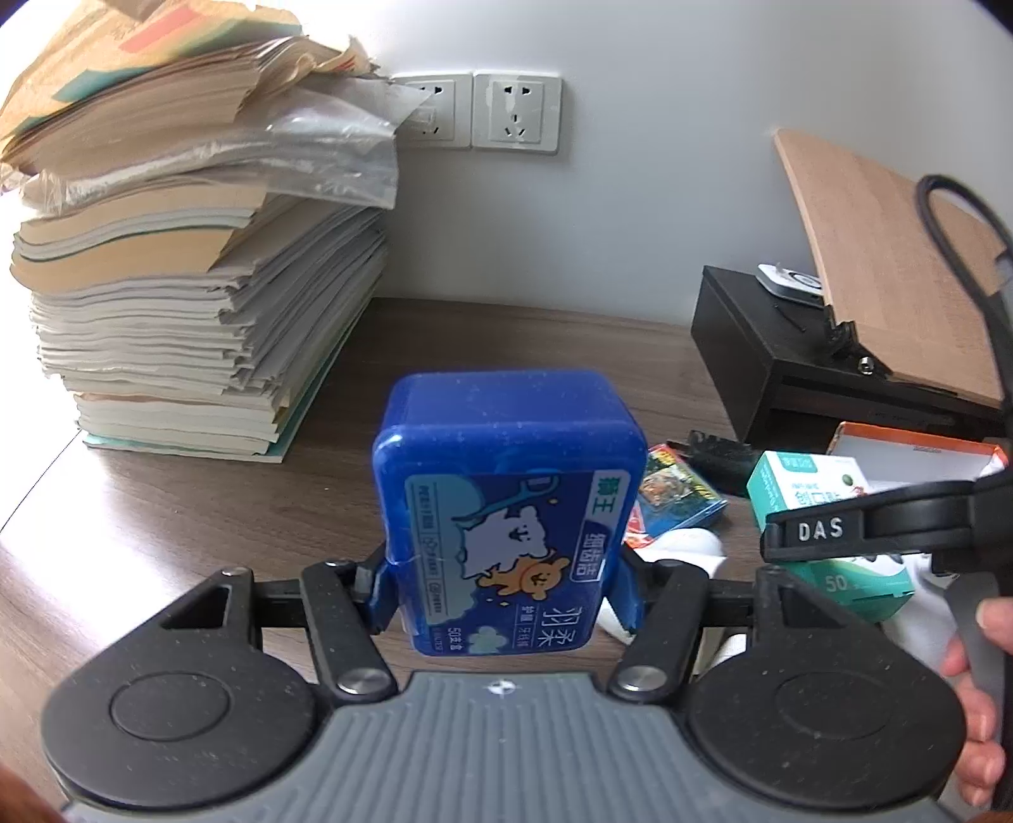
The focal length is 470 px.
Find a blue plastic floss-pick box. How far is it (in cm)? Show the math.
Position in the image: (506, 499)
Endpoints: (381, 517), (631, 509)
Size in the image = √((631 - 381)² + (517 - 509)²) = 250 px
Actual size ≈ 5.5 cm
Distance from the camera = focal length · actual size / size in the image = 470 · 5.5 / 250 = 10.3 cm
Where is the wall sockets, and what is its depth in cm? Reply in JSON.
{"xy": [516, 110], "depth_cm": 37.6}
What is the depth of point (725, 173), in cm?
38.6
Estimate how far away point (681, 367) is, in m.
0.406
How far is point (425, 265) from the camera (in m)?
0.491
